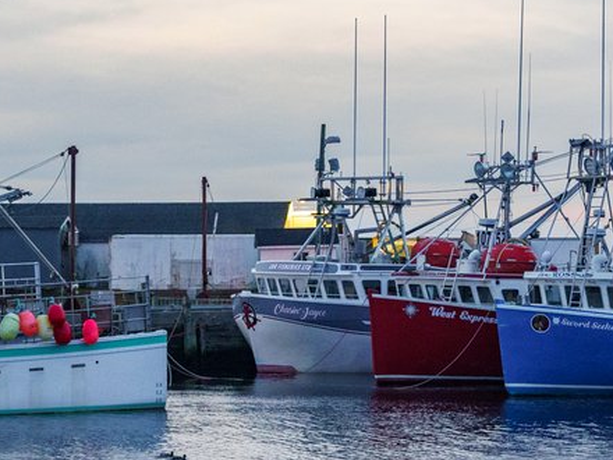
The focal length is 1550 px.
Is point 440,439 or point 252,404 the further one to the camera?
point 252,404

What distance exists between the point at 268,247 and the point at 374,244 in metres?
11.1

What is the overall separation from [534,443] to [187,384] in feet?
54.1

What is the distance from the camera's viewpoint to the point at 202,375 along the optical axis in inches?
1923

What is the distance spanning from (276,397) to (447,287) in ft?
21.7

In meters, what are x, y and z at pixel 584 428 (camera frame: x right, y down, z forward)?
(6.11, 4.37, 34.20)

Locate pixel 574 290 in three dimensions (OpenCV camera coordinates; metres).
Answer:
(6.91, 1.56, 40.07)

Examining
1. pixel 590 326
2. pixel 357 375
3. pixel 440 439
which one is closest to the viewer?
pixel 440 439

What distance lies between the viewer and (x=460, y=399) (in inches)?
1601

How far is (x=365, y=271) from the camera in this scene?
1866 inches

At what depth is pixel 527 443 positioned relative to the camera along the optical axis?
104 feet

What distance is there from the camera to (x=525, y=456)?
2994 centimetres

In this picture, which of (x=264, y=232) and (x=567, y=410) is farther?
(x=264, y=232)

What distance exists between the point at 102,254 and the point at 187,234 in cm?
360

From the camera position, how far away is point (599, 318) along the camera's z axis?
128 ft

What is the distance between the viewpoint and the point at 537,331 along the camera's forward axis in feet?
129

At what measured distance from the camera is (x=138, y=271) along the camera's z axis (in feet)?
199

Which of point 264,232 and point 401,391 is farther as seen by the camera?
point 264,232

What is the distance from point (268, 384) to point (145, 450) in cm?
1529

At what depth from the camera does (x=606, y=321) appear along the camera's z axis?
1536 inches

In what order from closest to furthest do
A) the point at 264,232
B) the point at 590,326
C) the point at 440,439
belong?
the point at 440,439, the point at 590,326, the point at 264,232

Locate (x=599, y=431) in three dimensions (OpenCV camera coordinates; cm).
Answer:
(636, 437, 3370)

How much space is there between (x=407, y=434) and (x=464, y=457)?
12.4ft
